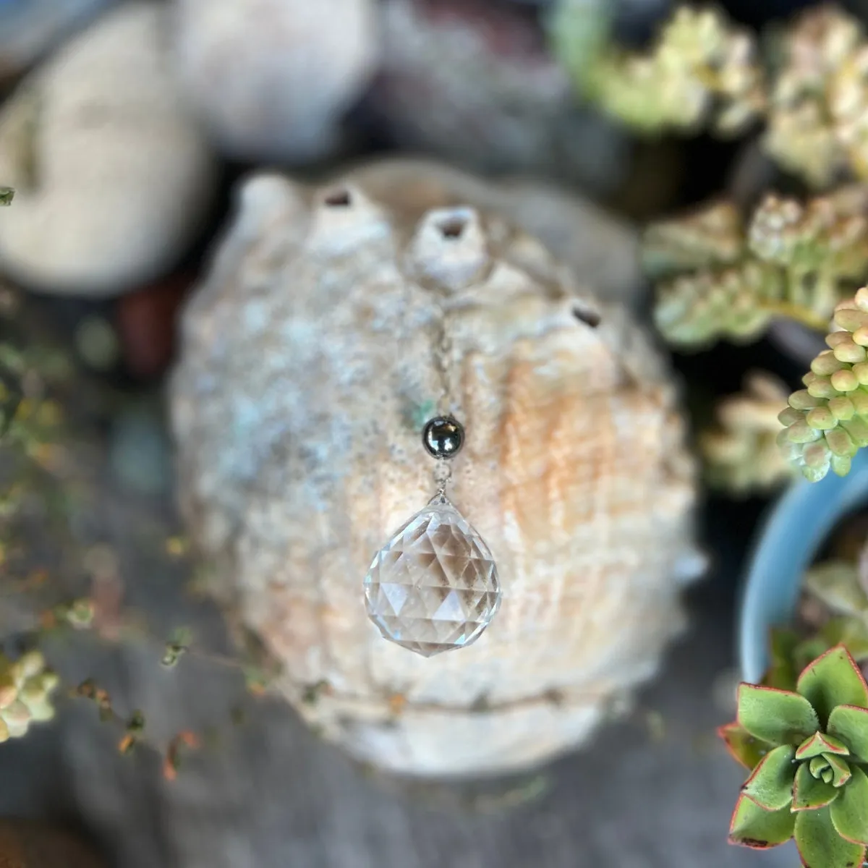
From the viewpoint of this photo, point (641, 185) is 15.8 inches away.
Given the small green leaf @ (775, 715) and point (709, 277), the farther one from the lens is point (709, 277).
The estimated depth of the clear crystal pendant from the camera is 10.1 inches.
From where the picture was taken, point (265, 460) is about 12.0 inches away.
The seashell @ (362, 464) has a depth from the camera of 11.4 inches.
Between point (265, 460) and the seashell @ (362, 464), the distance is 1.1 inches.
